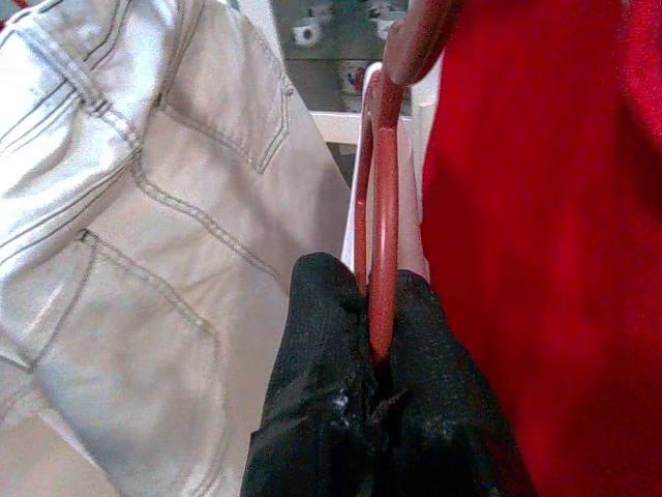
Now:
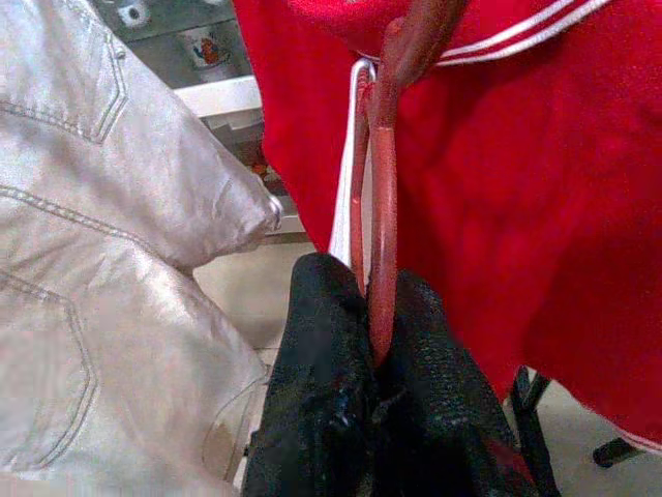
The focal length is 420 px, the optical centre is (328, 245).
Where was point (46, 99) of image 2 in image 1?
[232, 125]
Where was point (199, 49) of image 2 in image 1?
[352, 75]
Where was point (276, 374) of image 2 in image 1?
on the gripper
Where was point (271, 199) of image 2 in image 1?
hidden
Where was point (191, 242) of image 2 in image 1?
hidden
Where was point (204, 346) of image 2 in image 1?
hidden
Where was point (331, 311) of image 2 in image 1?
on the gripper
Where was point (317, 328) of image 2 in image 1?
on the gripper
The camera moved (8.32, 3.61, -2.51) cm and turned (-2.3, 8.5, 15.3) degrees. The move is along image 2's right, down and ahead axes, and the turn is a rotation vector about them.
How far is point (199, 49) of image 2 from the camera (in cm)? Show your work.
Same point in image 1: (352, 75)
Lens distortion: small
Without the rotation = (352, 75) rotated by (2.3, -8.5, -15.3) degrees = (241, 61)
Shift in x = 241 - 199 = 42 px
Pixels from centre = 241 - 328 = -87 px
Depth = (focal length * move right - pixels from centre * move ahead) / shift = (420 * 8.32 - (-87) * (-2.51)) / 42 = (3494.4 - 218.37) / 42 = 3276.03 / 42 = 78.0 cm
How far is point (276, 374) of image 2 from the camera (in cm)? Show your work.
Same point in image 1: it moves with the camera, so can't triangulate
Depth by eye: about 6.4 cm
